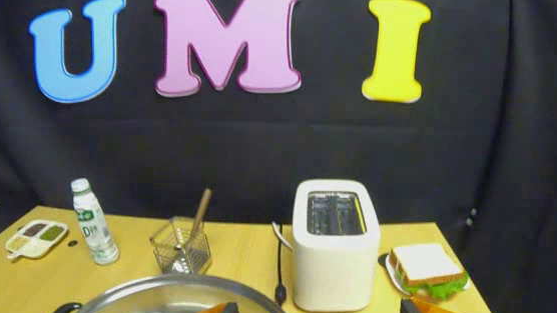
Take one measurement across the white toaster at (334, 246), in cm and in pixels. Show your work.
Actual size ≈ 11.9 cm
Edge pixels: (292, 246), (379, 246)
Size in the image = 379 - 292 = 87 px
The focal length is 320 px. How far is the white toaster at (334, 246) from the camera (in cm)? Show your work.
Distance = focal length × actual size / size in the image = 320 × 11.9 / 87 = 43.8 cm
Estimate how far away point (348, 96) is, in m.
0.788
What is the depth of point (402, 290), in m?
0.503
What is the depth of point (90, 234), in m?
0.521
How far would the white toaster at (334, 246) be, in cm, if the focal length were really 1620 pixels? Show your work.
Distance = focal length × actual size / size in the image = 1620 × 11.9 / 87 = 221.6 cm
